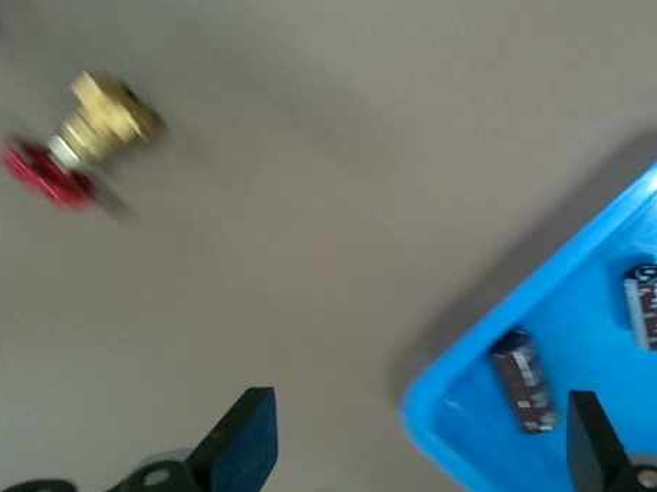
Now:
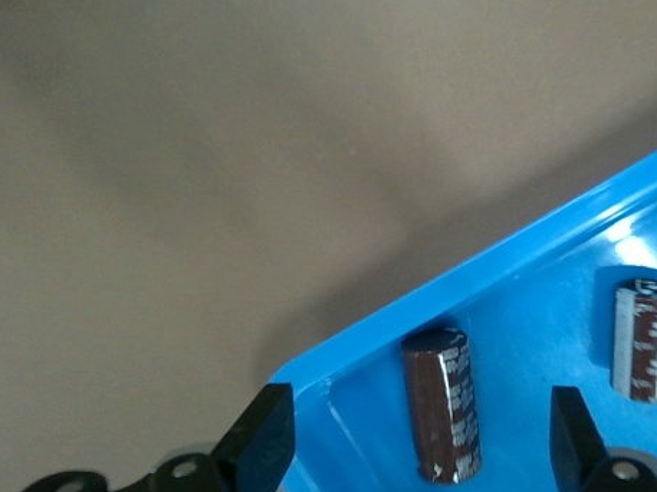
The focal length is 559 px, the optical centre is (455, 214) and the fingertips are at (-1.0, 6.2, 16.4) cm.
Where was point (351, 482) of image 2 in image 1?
[474, 446]
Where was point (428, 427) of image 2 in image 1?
[517, 400]
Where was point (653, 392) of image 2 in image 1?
out of view
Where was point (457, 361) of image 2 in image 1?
[526, 355]
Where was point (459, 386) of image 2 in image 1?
[531, 369]
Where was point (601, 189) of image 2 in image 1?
[600, 217]
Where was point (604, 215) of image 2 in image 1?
[605, 232]
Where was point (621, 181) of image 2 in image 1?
[611, 211]
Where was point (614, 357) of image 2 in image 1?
[632, 324]
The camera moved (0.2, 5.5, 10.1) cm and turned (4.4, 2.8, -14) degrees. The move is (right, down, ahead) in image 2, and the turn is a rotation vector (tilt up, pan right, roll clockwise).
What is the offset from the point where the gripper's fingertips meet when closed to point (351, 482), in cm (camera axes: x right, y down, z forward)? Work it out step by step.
Match in image 1: (474, 446)
Lens distortion: small
Corrected for the turn = (474, 446) rotated by (-4.4, -2.8, 14) degrees = (383, 492)
Disparity in x = 383 - 351 = 32 px
Pixels from centre = 383 - 455 = -72 px
Depth = (focal length * move right - pixels from centre * move ahead) / disparity = (559 * 0.2 - (-72) * 10.1) / 32 = (111.8 - (-727.2)) / 32 = 839 / 32 = 26.2 cm
Right of the camera = (x - centre x) * depth / focal length = (351 - 455) * 26.2 / 559 = -4.9 cm
Down from the camera = (y - centre y) * depth / focal length = (482 - 214) * 26.2 / 559 = 12.6 cm
From the fingertips = (right, down, depth) - fingertips = (-4.9, 12.6, 26.2) - (-1.0, 6.2, 16.4) = (-3.9, 6.4, 9.8) cm
Is that point where the fingertips would close? no
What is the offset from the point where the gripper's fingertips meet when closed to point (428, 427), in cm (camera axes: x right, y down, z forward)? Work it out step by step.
Match in image 1: (517, 400)
Lens distortion: small
Corrected for the turn = (517, 400) rotated by (-4.4, -2.8, 14) degrees = (438, 455)
Disparity in y = 455 - 427 = 28 px
Pixels from centre = 455 - 214 = 241 px
Depth = (focal length * move down - pixels from centre * move ahead) / disparity = (559 * 5.5 - 241 * 10.1) / 28 = (3074.5 - 2434.1) / 28 = 640.4 / 28 = 22.9 cm
Right of the camera = (x - centre x) * depth / focal length = (428 - 455) * 22.9 / 559 = -1.1 cm
Down from the camera = (y - centre y) * depth / focal length = (427 - 214) * 22.9 / 559 = 8.7 cm
From the fingertips = (right, down, depth) - fingertips = (-1.1, 8.7, 22.9) - (-1.0, 6.2, 16.4) = (-0.1, 2.5, 6.5) cm
Is that point where the fingertips would close? no
